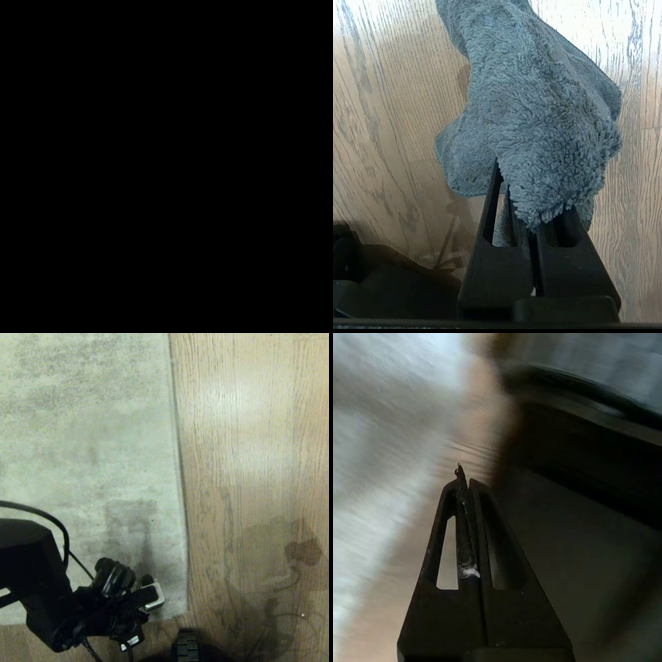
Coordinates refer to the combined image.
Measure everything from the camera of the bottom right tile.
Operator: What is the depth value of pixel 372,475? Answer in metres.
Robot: Around 0.171 metres.
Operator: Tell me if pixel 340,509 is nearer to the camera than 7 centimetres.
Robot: No
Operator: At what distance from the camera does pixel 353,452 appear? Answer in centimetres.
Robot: I'd say 15.1 centimetres.
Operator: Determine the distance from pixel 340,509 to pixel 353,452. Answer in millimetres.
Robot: 33 millimetres or so.
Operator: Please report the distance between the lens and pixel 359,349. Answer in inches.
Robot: 5.3 inches or so.
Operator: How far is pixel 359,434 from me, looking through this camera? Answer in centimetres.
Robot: Roughly 15.0 centimetres from the viewpoint.
